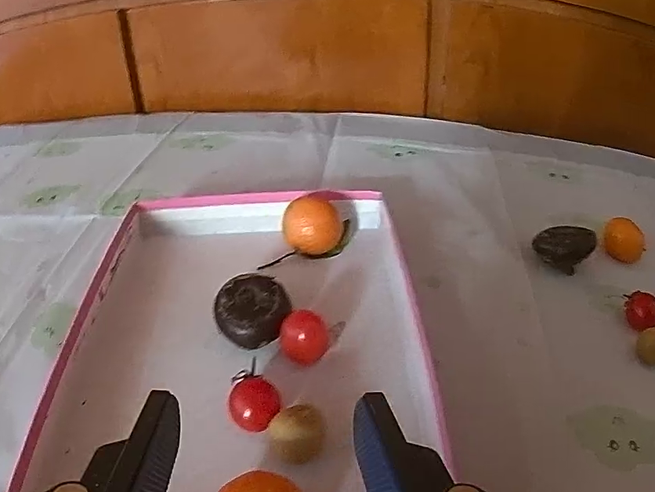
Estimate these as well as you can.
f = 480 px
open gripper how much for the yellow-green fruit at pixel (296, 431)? 25 mm
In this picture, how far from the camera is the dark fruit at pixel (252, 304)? 264 mm
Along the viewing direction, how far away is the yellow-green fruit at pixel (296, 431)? 201 mm
